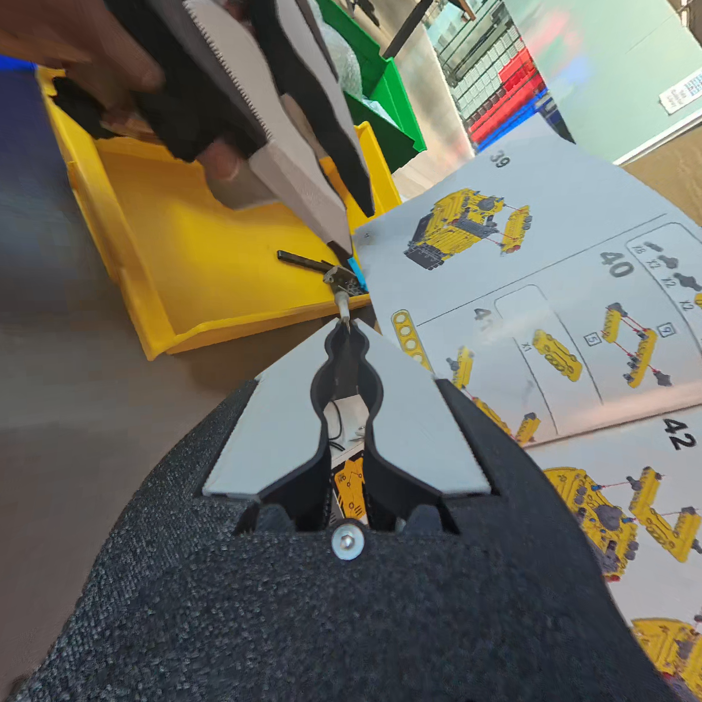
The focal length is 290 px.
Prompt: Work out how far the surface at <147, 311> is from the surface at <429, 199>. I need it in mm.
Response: 193 mm

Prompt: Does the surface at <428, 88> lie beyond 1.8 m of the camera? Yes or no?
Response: yes

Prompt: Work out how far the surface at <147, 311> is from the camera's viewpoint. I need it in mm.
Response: 197 mm

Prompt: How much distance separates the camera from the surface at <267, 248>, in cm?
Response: 33.4 cm

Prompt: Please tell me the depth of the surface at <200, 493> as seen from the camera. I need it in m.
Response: 0.063 m

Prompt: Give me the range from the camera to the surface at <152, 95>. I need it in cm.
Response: 11.1 cm

